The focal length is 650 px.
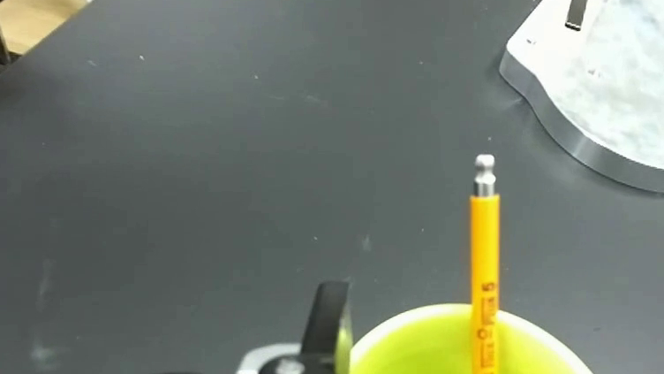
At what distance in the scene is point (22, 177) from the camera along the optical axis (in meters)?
0.33

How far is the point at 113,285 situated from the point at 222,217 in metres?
0.06

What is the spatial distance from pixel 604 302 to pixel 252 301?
0.17m

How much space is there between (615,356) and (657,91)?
0.20m

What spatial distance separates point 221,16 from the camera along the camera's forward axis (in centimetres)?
43.8

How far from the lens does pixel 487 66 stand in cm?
43.6

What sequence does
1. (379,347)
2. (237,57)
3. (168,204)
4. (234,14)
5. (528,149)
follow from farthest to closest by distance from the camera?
(234,14) → (237,57) → (528,149) → (168,204) → (379,347)

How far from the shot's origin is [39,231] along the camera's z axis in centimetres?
31.0

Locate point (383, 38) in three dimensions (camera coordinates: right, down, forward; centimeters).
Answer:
(3.6, -10.0, 44.4)

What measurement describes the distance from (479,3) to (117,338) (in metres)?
0.35

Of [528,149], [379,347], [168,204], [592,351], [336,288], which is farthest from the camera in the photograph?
[528,149]

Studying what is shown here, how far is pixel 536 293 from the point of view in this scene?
0.31 m

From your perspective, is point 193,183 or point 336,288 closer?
point 336,288

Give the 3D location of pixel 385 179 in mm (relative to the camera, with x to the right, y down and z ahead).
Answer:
(30, -4, 356)

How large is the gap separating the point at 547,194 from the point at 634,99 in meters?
0.10

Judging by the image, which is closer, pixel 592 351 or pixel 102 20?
pixel 592 351

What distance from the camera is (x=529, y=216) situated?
0.35 m

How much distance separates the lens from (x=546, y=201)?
0.36 m

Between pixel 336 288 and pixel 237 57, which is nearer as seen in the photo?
pixel 336 288

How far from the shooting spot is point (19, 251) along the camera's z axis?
11.89 inches

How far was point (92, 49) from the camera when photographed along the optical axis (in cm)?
40.1

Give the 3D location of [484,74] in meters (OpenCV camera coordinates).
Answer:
(0.102, -0.075, 0.431)
